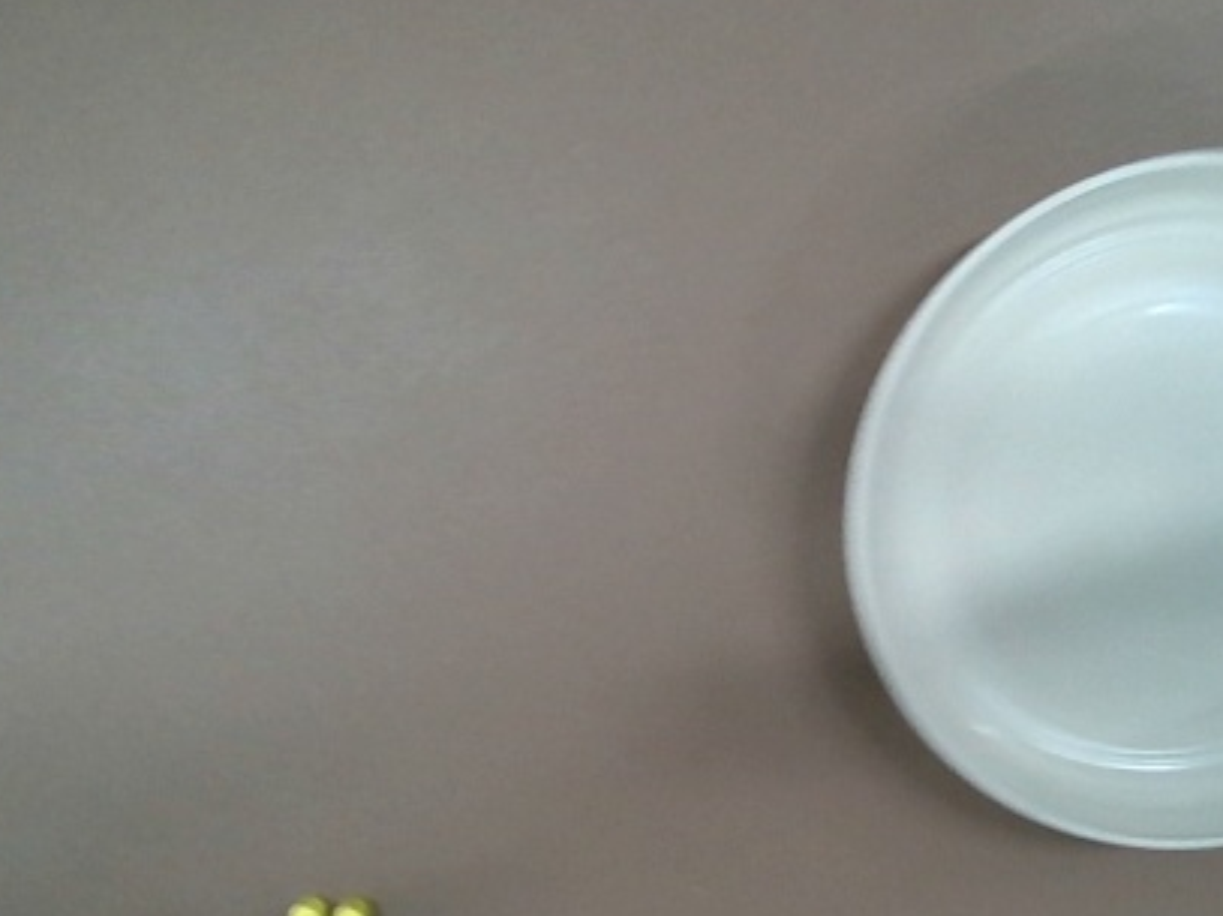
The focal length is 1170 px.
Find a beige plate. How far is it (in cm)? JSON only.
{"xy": [1206, 494], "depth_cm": 34.3}
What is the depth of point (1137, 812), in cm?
34.9
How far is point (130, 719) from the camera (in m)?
0.366
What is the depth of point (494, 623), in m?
0.359
